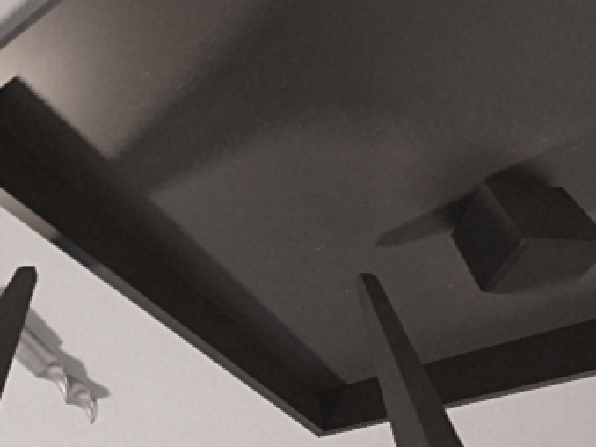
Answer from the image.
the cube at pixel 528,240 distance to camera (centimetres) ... 13.0
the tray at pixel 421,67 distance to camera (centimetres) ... 11.2
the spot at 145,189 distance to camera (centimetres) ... 12.9
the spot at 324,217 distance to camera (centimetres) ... 14.9
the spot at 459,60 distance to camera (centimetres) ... 11.3
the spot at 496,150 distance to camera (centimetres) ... 13.7
